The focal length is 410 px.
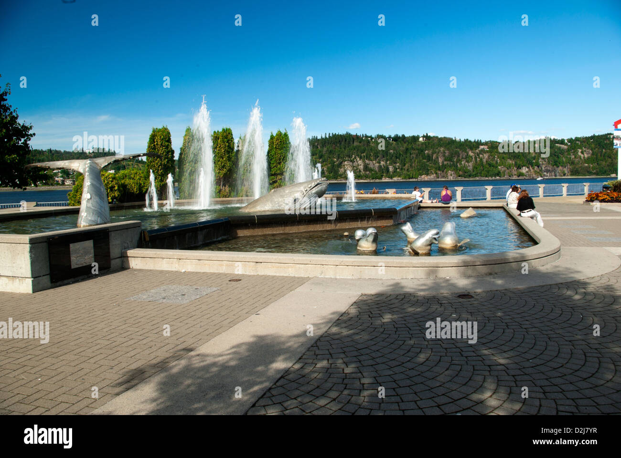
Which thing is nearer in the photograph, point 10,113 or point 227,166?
point 10,113

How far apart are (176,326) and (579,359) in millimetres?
5041

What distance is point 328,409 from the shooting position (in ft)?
11.8

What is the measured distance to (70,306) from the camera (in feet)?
22.8

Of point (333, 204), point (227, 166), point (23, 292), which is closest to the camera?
point (23, 292)

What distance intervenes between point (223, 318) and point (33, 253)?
434cm

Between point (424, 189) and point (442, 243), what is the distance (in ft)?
71.9

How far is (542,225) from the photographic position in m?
15.0

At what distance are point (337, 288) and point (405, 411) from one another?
423 cm

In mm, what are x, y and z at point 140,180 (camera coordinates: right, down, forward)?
(-15109, -4356, 36812)

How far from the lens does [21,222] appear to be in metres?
19.7

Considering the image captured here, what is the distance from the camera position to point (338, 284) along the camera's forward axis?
8.03m

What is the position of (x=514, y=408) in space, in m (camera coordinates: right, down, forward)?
(1.74, 1.53, 3.53)

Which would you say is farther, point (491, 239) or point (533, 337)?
point (491, 239)

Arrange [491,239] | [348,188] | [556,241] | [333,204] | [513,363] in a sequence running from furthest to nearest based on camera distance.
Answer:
1. [348,188]
2. [333,204]
3. [491,239]
4. [556,241]
5. [513,363]

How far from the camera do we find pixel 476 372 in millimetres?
4242

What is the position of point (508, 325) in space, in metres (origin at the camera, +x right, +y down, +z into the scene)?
(2.67, 1.31, 5.60)

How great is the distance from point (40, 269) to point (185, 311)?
3.54m

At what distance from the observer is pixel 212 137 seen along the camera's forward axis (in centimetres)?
4697

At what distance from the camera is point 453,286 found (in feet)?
24.9

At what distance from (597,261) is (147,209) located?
26131 millimetres

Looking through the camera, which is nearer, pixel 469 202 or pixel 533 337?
pixel 533 337

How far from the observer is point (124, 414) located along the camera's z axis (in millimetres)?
3604
